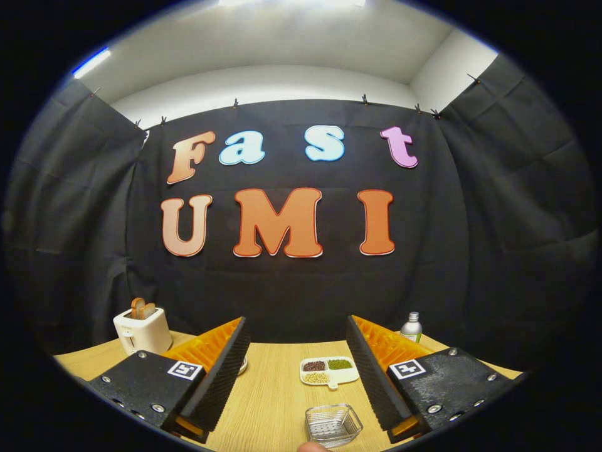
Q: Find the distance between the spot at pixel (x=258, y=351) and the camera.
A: 0.558 meters or so.
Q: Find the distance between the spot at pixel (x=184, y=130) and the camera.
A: 0.865 meters or so.
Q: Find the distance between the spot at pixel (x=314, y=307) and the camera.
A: 0.732 meters or so.
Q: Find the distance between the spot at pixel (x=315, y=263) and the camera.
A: 0.758 meters or so.
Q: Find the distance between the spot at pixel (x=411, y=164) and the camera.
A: 0.806 meters or so.
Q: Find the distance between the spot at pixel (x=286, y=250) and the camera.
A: 0.766 meters or so.
